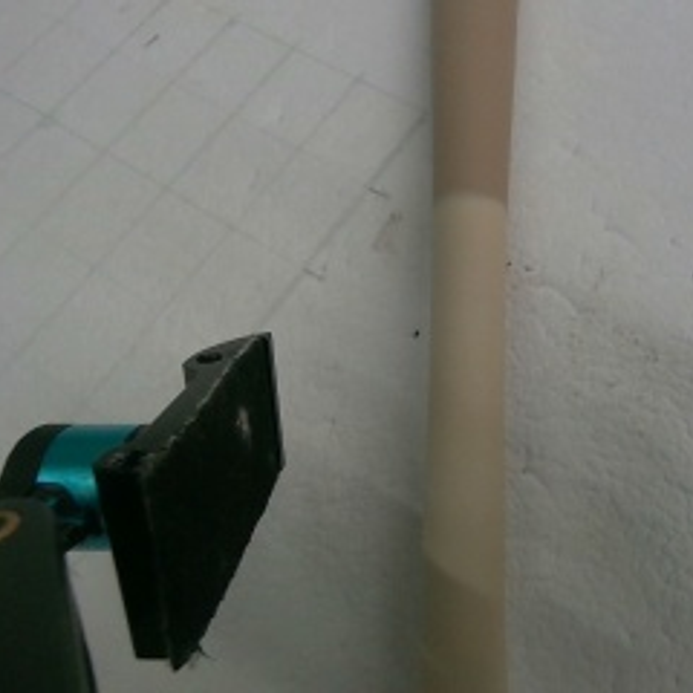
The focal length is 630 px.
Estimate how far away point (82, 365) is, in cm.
12.7
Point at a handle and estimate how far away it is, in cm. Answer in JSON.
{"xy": [469, 359], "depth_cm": 12.1}
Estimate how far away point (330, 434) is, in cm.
12.1
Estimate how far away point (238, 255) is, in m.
0.135
